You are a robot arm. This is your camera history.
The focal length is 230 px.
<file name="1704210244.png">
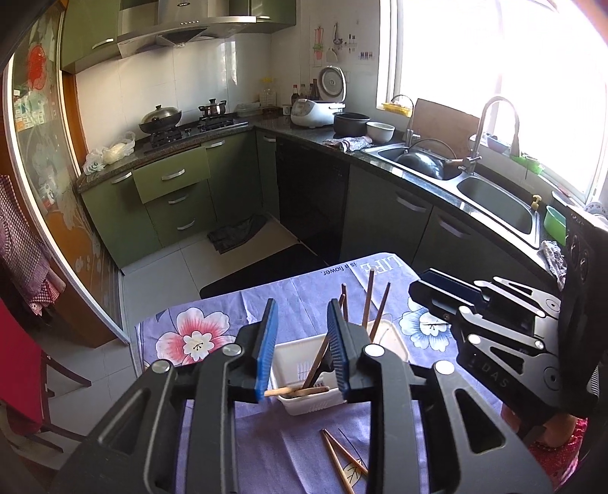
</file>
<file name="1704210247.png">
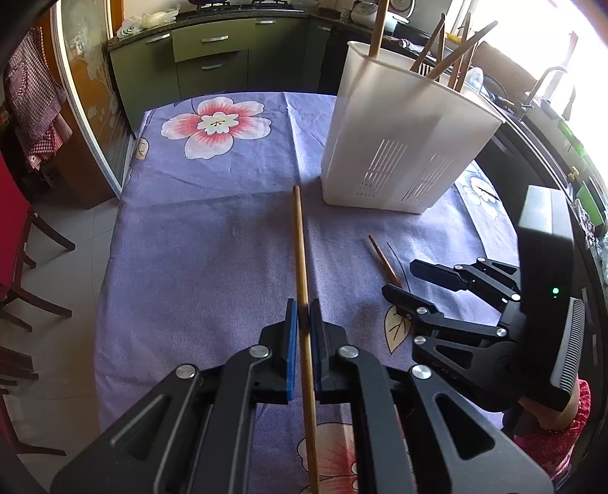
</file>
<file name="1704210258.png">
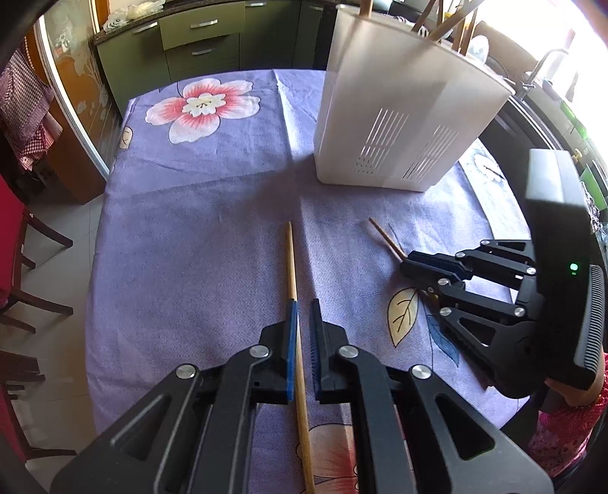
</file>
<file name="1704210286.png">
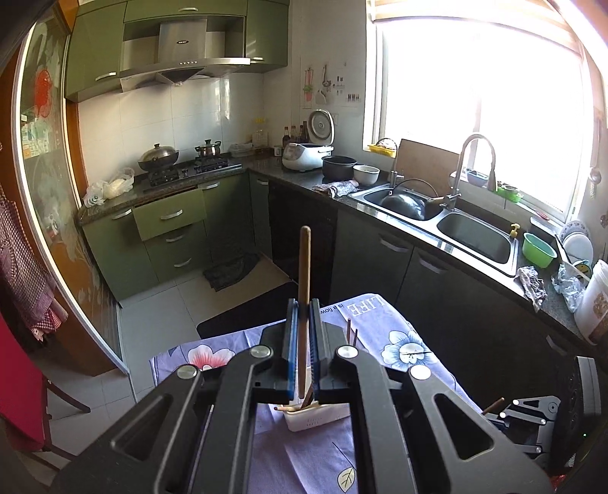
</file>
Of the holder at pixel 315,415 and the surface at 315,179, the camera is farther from the surface at 315,179.
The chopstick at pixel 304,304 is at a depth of 0.12 m.
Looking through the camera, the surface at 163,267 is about 1.50 m away.
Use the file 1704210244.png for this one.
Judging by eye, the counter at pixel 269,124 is 1.40 m from the camera.
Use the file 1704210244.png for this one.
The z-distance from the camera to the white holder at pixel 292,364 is 0.24 m.
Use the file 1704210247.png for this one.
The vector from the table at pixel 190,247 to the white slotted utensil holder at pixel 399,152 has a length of 0.20 m.
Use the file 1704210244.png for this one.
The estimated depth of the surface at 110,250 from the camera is 1.23 m.
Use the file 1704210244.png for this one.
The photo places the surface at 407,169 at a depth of 0.79 m.
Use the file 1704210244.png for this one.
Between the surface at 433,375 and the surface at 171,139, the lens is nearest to the surface at 433,375.
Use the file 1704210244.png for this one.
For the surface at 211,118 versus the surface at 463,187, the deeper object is the surface at 211,118.
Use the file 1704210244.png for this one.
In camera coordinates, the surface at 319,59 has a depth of 1.32 m.
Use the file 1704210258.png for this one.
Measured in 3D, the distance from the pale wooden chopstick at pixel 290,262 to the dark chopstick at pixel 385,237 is 0.09 m.
